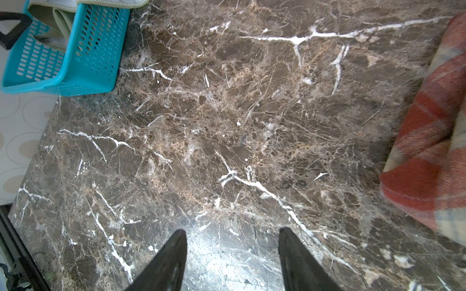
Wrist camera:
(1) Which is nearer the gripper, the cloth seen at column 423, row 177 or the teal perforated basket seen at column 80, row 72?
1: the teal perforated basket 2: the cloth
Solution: 2: the cloth
